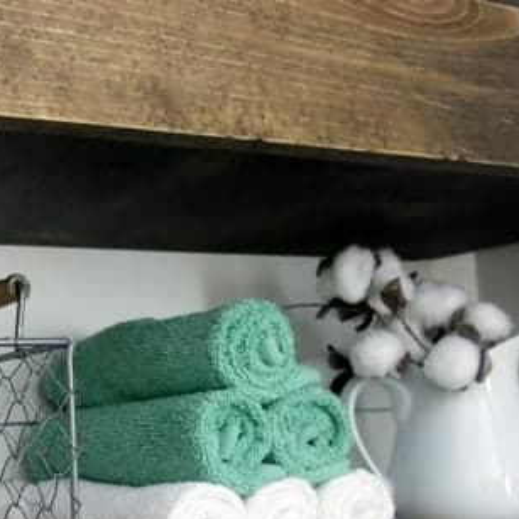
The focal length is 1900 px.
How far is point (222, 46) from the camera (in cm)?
112.2
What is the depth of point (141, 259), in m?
1.50
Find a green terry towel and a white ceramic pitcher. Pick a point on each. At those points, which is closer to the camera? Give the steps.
Green terry towel: at (163, 442), depth ≈ 124.7 cm
White ceramic pitcher: at (464, 450), depth ≈ 141.9 cm
Comparison: 124.7 < 141.9
Closer: green terry towel
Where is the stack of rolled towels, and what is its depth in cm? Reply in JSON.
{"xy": [196, 457], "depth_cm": 122.2}
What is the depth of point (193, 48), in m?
1.11
